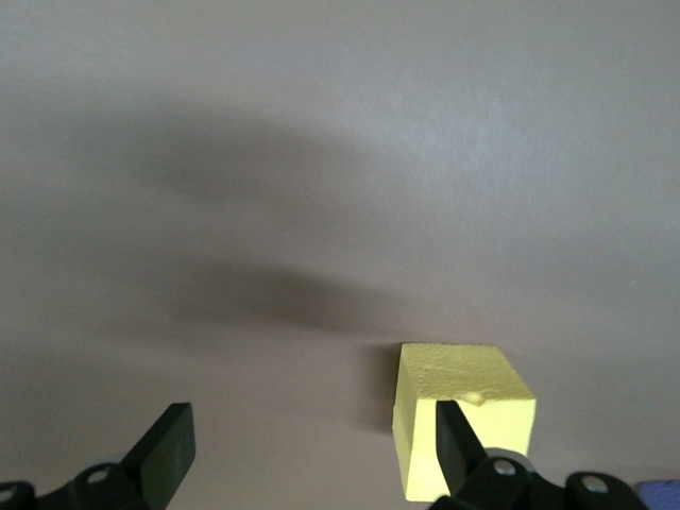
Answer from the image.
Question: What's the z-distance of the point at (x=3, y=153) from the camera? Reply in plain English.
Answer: The range from the camera to the point at (x=3, y=153) is 22.0 centimetres.

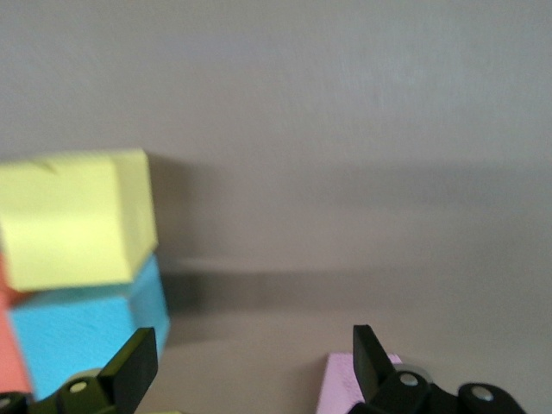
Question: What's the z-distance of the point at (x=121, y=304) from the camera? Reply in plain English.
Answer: The range from the camera to the point at (x=121, y=304) is 17.1 centimetres.

